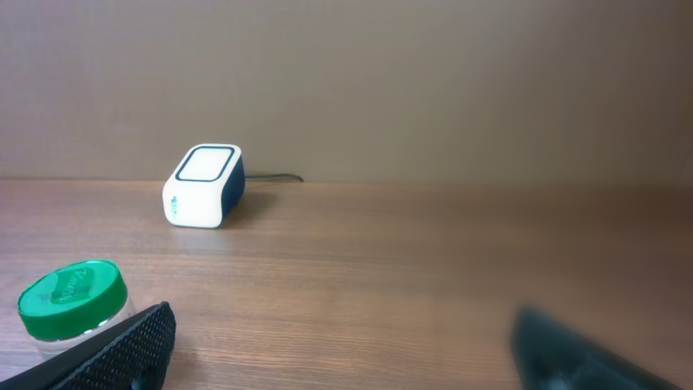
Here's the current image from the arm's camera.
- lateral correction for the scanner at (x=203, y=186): left
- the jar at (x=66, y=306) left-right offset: left 19.8 cm
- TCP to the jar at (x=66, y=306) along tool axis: 11.9 cm
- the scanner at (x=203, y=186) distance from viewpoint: 48.6 cm
